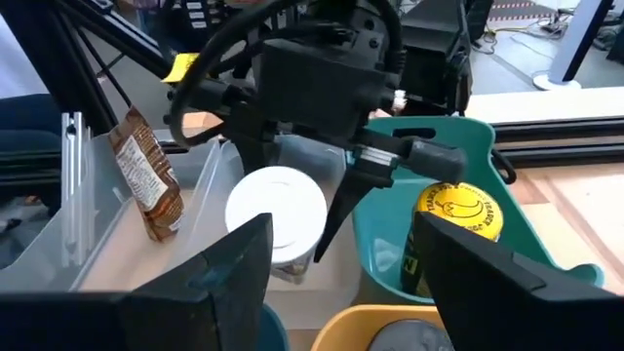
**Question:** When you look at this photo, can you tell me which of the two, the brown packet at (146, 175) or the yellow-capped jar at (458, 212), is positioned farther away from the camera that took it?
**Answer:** The brown packet, I'd say.

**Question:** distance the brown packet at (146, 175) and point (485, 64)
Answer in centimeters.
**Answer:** Estimated: 281.5 centimeters.

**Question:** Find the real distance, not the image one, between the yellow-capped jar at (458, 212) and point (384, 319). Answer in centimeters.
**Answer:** The distance is about 7.4 centimeters.

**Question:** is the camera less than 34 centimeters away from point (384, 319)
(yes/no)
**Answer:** Yes

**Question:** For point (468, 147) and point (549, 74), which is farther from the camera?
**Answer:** point (549, 74)

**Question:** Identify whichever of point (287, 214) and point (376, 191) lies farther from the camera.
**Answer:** It's point (376, 191).

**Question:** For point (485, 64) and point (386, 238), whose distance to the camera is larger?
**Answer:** The more distant is point (485, 64).

